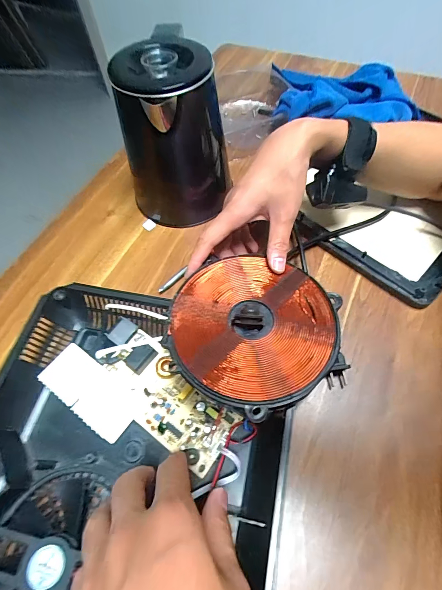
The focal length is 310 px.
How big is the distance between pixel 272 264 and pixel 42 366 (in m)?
0.26

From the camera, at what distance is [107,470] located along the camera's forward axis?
283mm

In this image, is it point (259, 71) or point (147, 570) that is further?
point (259, 71)

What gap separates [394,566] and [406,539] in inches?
0.90

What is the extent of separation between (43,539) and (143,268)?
0.28 metres

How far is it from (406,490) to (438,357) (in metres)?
0.14

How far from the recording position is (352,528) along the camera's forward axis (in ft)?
0.88

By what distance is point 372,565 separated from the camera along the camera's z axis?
0.835 feet

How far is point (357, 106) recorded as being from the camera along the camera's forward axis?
0.47 metres

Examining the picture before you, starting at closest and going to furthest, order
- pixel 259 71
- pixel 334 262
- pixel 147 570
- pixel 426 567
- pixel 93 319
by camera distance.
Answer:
pixel 147 570
pixel 426 567
pixel 93 319
pixel 334 262
pixel 259 71

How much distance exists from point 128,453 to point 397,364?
0.942 ft

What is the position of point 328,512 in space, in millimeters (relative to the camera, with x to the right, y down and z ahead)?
(95, 191, 275)

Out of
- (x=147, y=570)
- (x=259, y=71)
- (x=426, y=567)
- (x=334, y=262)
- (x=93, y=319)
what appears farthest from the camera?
(x=259, y=71)

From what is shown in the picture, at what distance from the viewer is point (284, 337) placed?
28.7 centimetres

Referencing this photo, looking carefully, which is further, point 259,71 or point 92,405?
point 259,71

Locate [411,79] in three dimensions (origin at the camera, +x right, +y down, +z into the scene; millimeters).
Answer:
(361, -410, 594)

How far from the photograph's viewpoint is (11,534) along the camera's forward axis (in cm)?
23.9

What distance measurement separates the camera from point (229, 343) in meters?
0.28

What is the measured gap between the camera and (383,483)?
28.3 centimetres

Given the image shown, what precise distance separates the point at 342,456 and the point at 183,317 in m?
0.20

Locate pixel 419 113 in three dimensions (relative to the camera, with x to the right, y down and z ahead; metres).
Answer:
(0.330, -0.303, 0.522)

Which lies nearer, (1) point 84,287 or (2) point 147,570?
(2) point 147,570

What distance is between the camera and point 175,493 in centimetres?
17.3
